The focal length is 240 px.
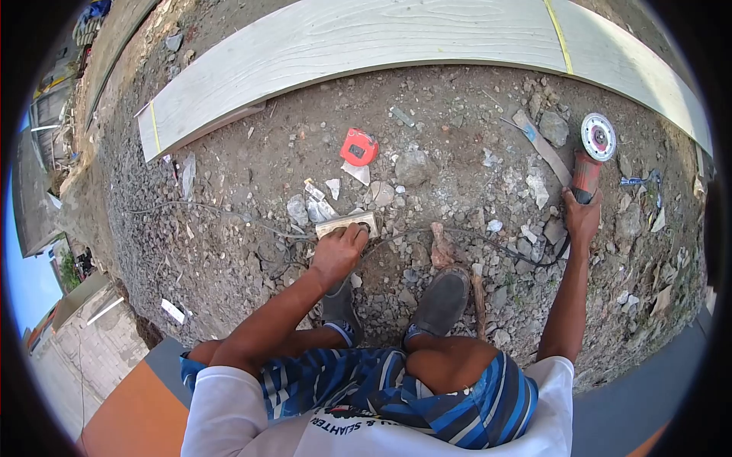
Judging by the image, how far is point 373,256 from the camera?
574mm

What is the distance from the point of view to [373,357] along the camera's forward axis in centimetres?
44.9

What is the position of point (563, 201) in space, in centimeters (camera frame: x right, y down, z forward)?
(47.0, -7.4, 40.2)

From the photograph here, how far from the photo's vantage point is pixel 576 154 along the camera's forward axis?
325mm

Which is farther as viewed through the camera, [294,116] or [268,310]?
[294,116]

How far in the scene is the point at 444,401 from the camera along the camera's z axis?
0.15 metres

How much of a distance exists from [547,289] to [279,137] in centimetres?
80.6

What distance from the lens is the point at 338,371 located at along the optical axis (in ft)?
1.37

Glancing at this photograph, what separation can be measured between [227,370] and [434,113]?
0.58 metres

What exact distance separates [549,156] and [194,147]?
1.11 m

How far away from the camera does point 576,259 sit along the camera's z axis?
0.31 metres

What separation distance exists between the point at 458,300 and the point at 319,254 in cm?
31.9

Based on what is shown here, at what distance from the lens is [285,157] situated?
1.878 feet

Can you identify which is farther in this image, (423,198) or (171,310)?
(171,310)

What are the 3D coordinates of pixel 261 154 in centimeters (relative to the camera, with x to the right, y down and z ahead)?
(-29.1, -22.3, 59.1)

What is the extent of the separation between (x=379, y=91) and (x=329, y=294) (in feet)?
1.65

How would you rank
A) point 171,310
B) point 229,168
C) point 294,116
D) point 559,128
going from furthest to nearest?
point 171,310
point 229,168
point 294,116
point 559,128

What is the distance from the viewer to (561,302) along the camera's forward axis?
31.2cm

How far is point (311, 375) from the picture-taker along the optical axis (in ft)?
1.35

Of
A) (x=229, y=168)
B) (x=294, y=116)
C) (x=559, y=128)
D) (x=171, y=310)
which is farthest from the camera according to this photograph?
(x=171, y=310)

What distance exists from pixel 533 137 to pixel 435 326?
0.47 meters

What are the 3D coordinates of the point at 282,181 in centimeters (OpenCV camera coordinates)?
(-22.5, -14.2, 60.8)

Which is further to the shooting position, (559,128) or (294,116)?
(294,116)
